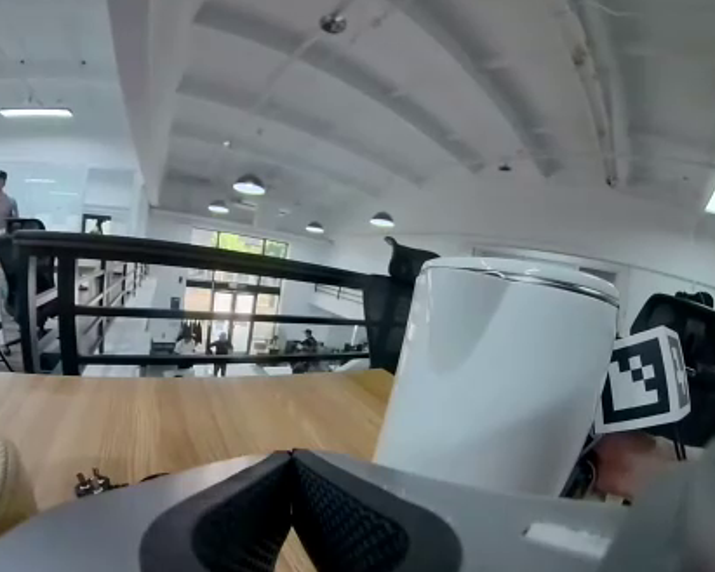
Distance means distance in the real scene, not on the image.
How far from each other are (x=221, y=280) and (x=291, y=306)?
75.43 inches

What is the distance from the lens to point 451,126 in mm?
3999

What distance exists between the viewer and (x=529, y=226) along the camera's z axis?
4639 millimetres

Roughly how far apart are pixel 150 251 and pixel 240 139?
4.919 metres

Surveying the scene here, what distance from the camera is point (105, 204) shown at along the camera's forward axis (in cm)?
336.7

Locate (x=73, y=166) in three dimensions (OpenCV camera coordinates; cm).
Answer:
(-450.4, -223.4, 264.3)

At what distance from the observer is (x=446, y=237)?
5629 mm

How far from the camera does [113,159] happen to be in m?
3.037

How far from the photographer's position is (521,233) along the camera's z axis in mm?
4743

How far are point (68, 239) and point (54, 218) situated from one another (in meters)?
4.889

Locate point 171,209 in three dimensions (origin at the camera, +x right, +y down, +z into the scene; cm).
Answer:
(-408.6, -186.5, 492.5)

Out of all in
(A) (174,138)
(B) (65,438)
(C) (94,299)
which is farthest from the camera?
(A) (174,138)

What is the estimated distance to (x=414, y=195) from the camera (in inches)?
235.68

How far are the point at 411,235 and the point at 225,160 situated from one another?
438.3cm

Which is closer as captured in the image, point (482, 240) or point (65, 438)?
point (65, 438)

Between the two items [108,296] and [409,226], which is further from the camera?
[409,226]

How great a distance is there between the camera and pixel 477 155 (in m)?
4.729

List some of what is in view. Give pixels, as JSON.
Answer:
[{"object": "kettle", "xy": [503, 393]}]
